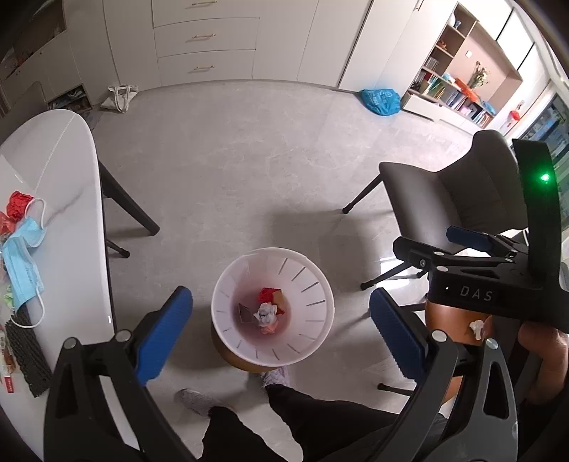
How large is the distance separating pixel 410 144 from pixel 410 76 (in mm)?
763

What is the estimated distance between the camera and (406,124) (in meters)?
1.772

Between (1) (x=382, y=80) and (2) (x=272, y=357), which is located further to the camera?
(1) (x=382, y=80)

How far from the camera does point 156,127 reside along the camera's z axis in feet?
4.017

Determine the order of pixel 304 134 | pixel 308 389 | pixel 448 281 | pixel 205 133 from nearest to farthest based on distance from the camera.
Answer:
pixel 448 281, pixel 308 389, pixel 205 133, pixel 304 134

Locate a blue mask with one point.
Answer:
(23, 263)

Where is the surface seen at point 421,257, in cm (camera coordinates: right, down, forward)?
(9.5, 1.8, 12.5)

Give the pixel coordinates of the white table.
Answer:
(82, 249)

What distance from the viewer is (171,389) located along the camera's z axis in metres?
0.681

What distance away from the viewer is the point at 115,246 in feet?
2.549

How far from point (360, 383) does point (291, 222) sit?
2.936 ft

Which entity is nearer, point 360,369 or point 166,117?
point 360,369

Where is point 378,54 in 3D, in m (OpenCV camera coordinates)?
(0.853, -1.538, 1.297)

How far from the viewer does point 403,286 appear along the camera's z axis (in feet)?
3.467

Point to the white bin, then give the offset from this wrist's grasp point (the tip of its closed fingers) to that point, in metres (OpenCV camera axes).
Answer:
(228, 284), offset (-0.118, 0.086, 0.344)

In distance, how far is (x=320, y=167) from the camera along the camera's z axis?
4.188ft

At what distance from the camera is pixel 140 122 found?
1229 mm

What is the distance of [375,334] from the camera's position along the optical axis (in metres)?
0.930

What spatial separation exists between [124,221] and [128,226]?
43 mm

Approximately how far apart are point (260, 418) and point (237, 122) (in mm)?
1697
